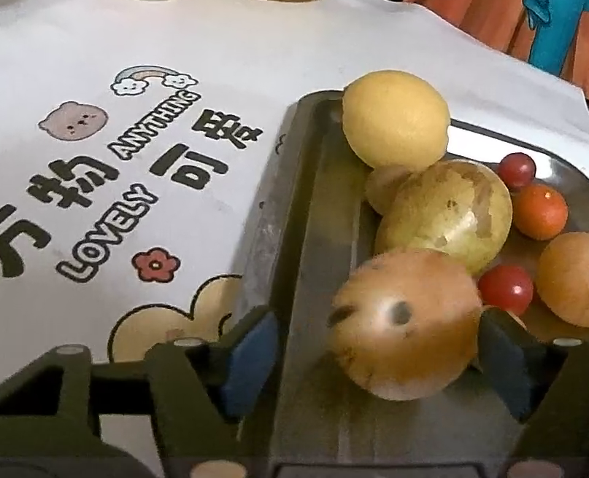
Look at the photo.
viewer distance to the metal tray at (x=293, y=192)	25.2 centimetres.
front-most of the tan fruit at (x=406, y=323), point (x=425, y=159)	The tan fruit at (x=406, y=323).
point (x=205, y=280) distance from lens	21.1 centimetres.
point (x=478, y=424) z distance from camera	18.5 centimetres.
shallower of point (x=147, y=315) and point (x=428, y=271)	Point (x=428, y=271).
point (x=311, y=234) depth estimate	24.7 centimetres.
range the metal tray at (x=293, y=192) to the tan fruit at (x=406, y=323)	12.9 centimetres.
